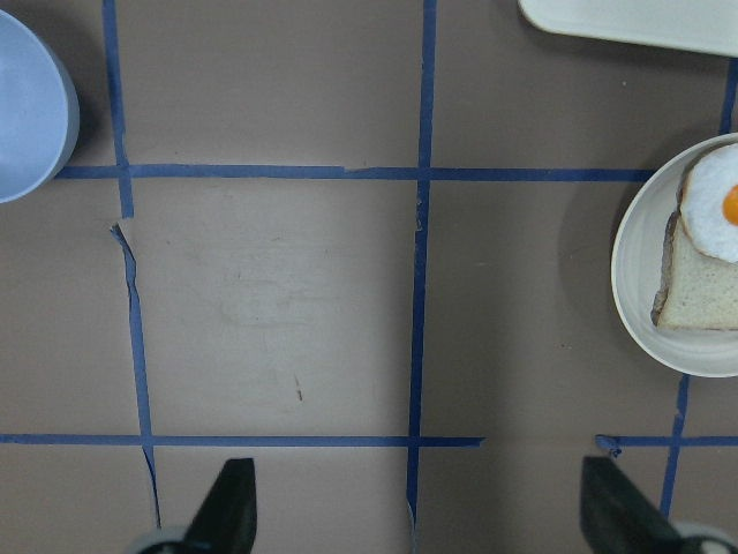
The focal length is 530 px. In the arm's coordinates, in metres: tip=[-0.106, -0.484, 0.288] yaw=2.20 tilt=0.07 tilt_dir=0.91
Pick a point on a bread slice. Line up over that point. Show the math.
Bread slice: pixel (698, 294)
Going straight down, the gripper lands at: (382, 283)
Error right in the image ≈ 0.258 m
Error up in the image ≈ -0.011 m
Image right, in the arm's axes = (cos(yaw), sin(yaw)) = (cos(2.20), sin(2.20)) = (-0.589, 0.808)
Image up, in the arm's axes = (-sin(yaw), cos(yaw)) = (-0.808, -0.589)
Move = error right · image right + error up · image up = 0.258 · (-0.589, 0.808) + (-0.011) · (-0.808, -0.589) = (-0.143, 0.215) m
Target = tip + move = (-0.106, -0.484) + (-0.143, 0.215) = (-0.249, -0.269) m
Distance to move = √((-0.143)² + 0.215²) = 0.258 m
Lined up before moving (within 0.02 m)? 0.258 ≥ 0.02, so no
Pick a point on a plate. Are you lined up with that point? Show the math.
Plate: pixel (698, 352)
Going straight down, the gripper lands at: (382, 283)
Error right in the image ≈ 0.270 m
Error up in the image ≈ -0.064 m
Image right, in the arm's axes = (cos(yaw), sin(yaw)) = (cos(2.20), sin(2.20)) = (-0.589, 0.808)
Image up, in the arm's axes = (-sin(yaw), cos(yaw)) = (-0.808, -0.589)
Move = error right · image right + error up · image up = 0.270 · (-0.589, 0.808) + (-0.064) · (-0.808, -0.589) = (-0.107, 0.256) m
Target = tip + move = (-0.106, -0.484) + (-0.107, 0.256) = (-0.213, -0.228) m
Distance to move = √((-0.107)² + 0.256²) = 0.277 m
Lined up (within 0.02 m)? 0.277 ≥ 0.02, so no
